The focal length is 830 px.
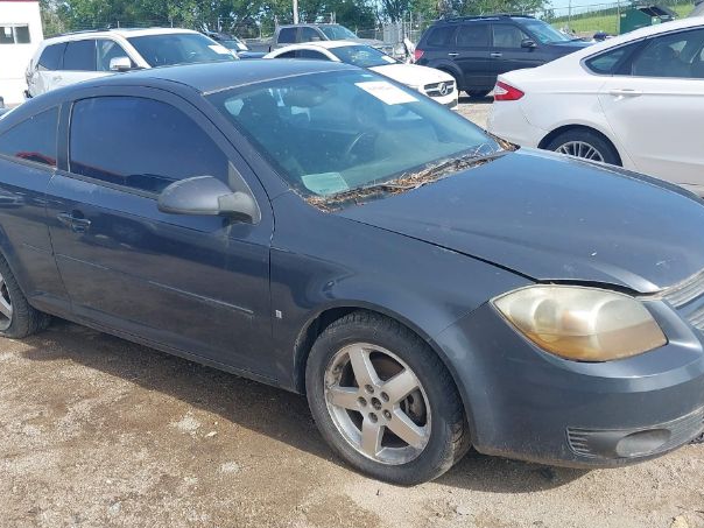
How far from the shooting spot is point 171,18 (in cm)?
7507

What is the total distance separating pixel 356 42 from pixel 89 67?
557 cm

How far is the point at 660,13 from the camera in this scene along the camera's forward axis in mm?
17144

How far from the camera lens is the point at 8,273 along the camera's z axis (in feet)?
15.7

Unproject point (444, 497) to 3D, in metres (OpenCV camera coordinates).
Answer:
(0.35, 0.89, 3.18)

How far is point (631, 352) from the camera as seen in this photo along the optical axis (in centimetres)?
279

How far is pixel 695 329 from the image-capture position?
2884mm

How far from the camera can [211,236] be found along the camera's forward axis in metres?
3.55

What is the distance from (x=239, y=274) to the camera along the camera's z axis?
348cm

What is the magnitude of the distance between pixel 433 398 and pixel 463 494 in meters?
0.47

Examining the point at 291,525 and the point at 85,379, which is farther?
the point at 85,379

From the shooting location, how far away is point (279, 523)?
120 inches

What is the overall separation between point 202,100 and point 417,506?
2.02 metres

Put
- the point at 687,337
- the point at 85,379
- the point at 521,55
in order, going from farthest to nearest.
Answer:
the point at 521,55
the point at 85,379
the point at 687,337

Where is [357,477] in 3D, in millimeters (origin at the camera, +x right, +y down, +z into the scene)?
(21, 862, 3335)

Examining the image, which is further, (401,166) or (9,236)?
(9,236)

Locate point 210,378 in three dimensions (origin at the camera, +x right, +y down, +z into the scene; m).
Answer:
(-0.75, 0.61, 4.35)

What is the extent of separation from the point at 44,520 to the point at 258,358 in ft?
3.49

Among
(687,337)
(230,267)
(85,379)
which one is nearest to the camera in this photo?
(687,337)

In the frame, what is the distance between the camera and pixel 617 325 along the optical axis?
279 cm

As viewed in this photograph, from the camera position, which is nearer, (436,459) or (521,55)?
(436,459)

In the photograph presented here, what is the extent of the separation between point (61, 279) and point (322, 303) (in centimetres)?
185

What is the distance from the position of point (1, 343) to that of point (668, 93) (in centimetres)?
513
